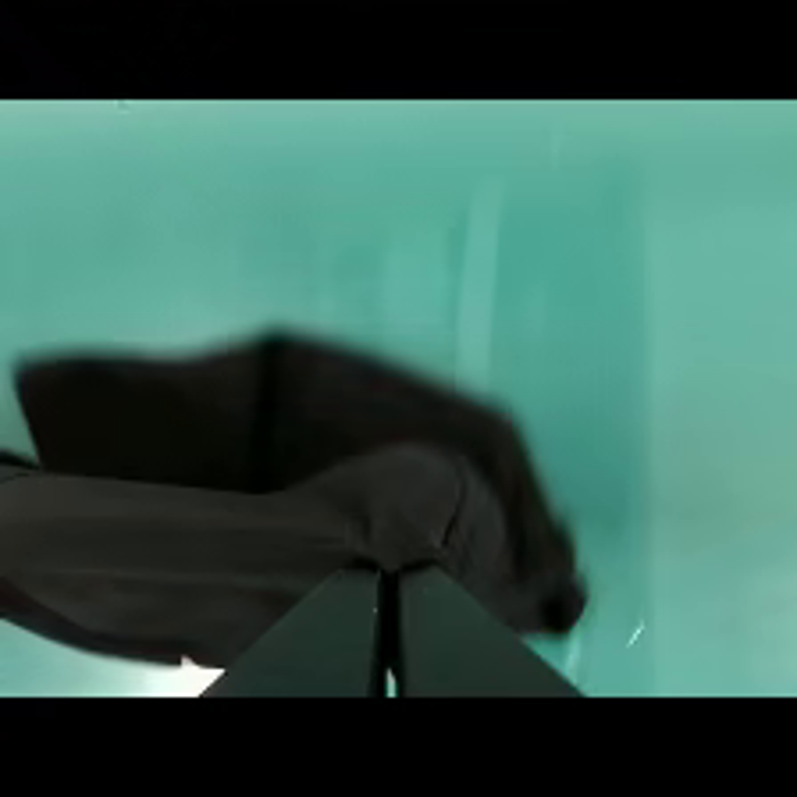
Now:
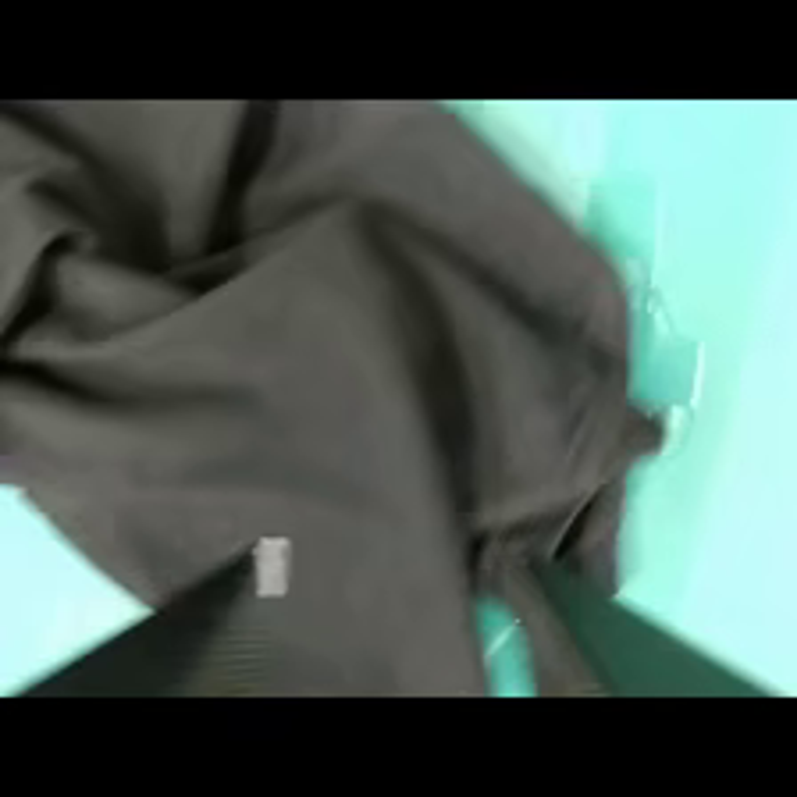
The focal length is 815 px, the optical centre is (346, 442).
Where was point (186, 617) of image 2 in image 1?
on the gripper
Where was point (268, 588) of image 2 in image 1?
on the gripper
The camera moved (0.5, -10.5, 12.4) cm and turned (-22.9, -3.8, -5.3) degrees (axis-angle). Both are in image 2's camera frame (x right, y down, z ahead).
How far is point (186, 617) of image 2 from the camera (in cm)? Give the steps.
Same point in image 1: it moves with the camera, so can't triangulate
Depth by eye ≈ 12.8 cm
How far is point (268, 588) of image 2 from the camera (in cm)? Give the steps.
Same point in image 1: it moves with the camera, so can't triangulate
Depth by eye ≈ 15.7 cm
